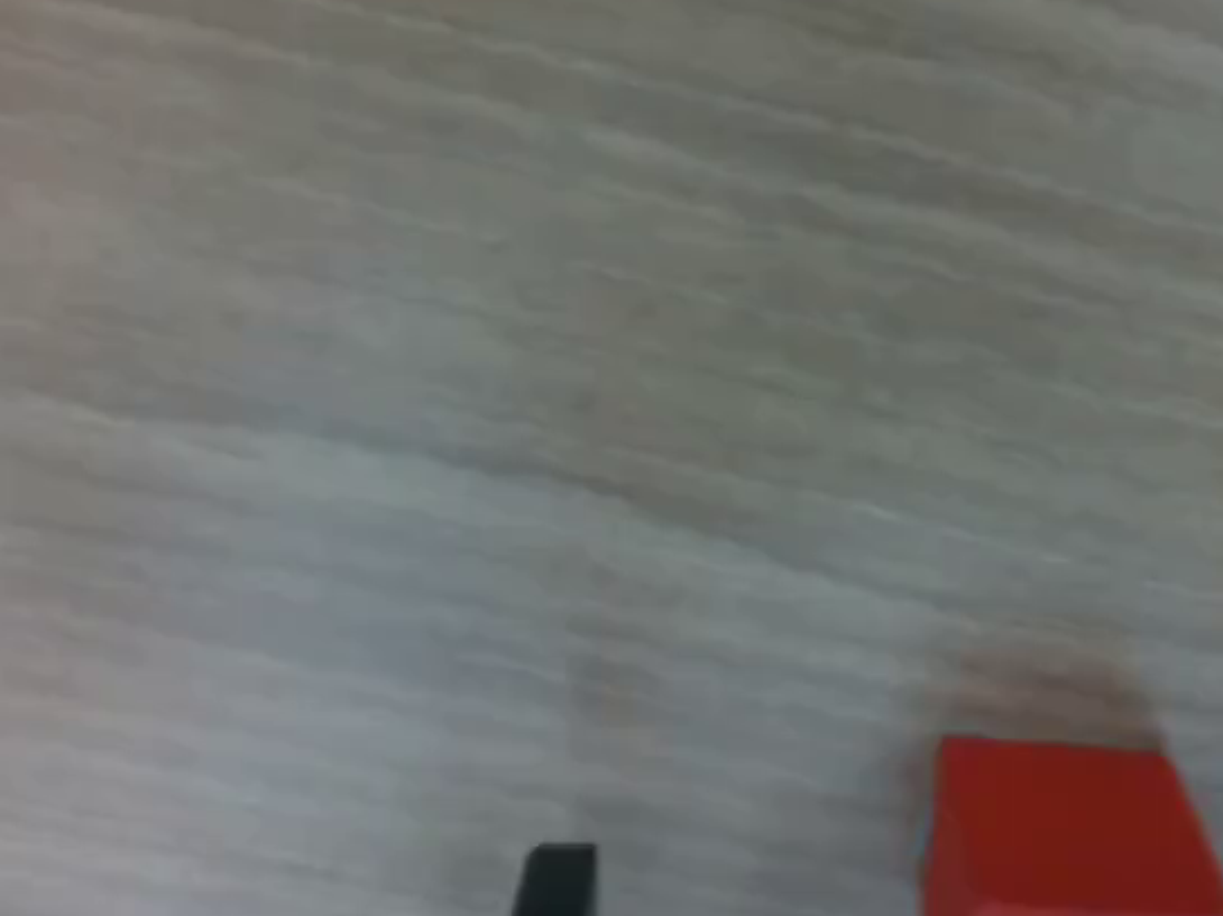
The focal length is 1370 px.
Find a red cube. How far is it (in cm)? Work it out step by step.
Position in the image: (1060, 840)
Edge pixels: (932, 837), (1206, 837)
Size in the image = 1206 − 932 = 274 px
Real size ≈ 2.8 cm
Depth = focal length × real size / size in the image = 1370 × 2.8 / 274 = 14.0 cm
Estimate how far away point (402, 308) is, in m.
0.14
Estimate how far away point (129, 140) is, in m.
0.13
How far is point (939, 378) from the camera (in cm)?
13.6
